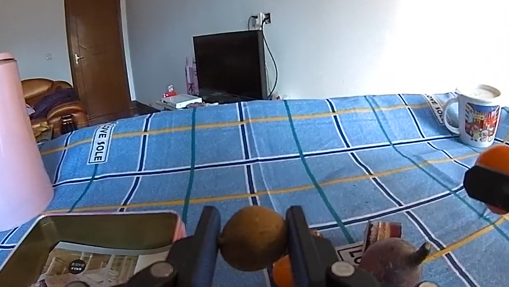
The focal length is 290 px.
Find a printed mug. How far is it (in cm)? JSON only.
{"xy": [479, 116], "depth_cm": 37.8}
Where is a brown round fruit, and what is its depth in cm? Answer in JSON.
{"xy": [254, 244], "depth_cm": 10.3}
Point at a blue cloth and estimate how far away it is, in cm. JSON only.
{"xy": [308, 149], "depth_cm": 42.2}
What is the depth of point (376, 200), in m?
0.301
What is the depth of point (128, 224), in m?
0.231
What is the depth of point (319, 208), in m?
0.299
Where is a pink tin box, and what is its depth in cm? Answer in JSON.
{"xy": [72, 268], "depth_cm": 21.3}
